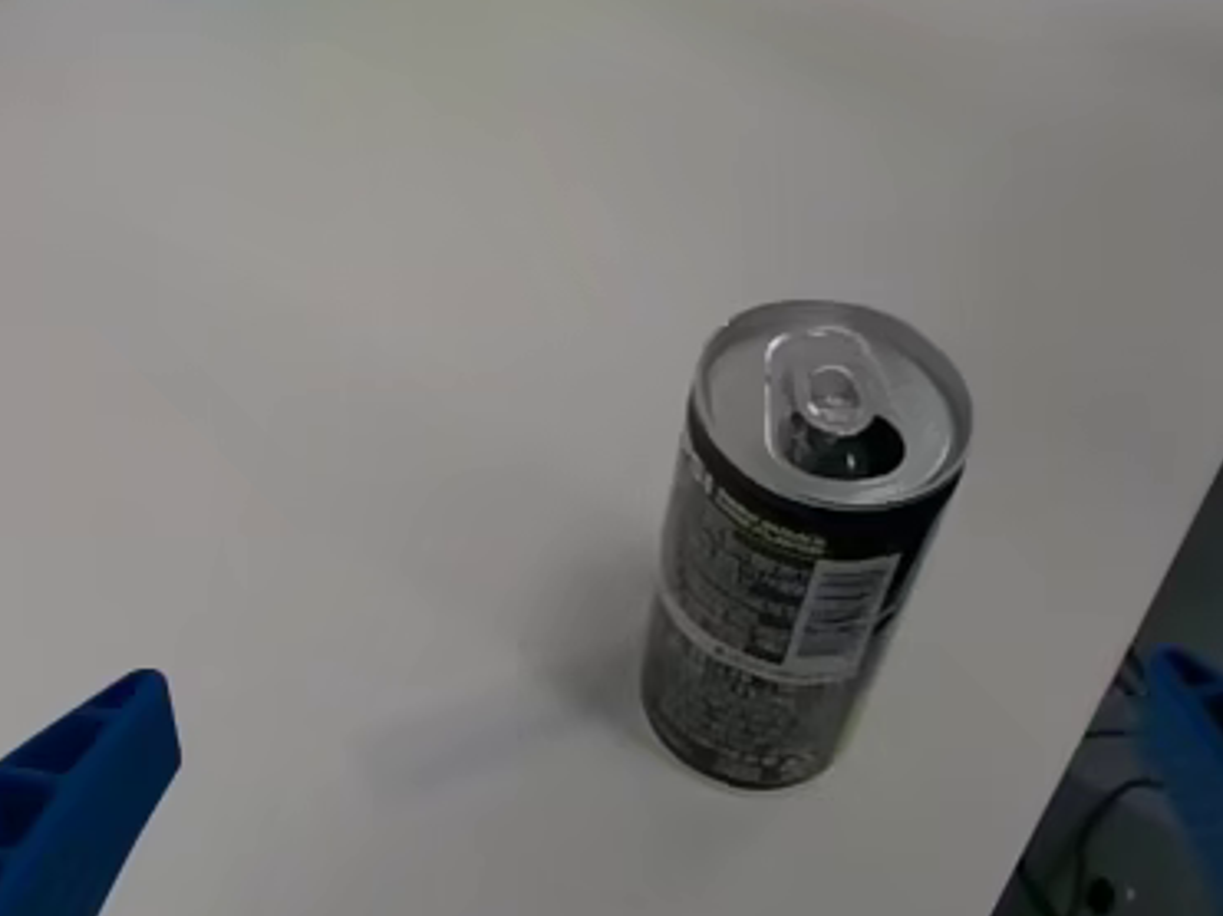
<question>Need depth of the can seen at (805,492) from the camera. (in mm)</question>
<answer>225mm</answer>
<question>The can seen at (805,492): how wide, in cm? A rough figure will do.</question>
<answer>5cm</answer>
